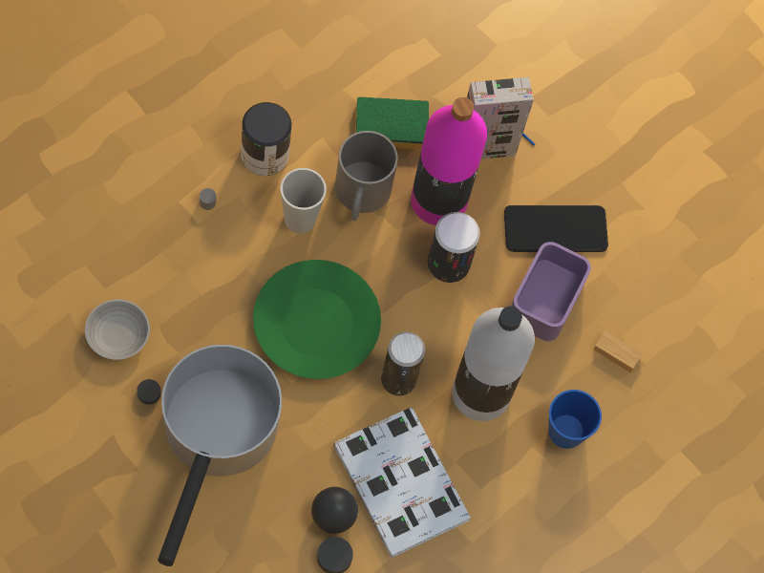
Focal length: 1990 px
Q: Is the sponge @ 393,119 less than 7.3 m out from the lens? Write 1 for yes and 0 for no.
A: 1
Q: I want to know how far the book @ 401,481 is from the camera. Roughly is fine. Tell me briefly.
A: I'd say 2.9 m.
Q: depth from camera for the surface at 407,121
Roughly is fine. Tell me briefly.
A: It's about 3.1 m away.
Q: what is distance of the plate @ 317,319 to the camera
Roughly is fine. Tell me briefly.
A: I'd estimate 3.0 m.
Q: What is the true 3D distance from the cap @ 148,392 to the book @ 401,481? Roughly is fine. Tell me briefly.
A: It's about 0.4 m.
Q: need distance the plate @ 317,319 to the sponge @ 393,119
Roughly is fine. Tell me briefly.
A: Roughly 0.3 m in a straight line.
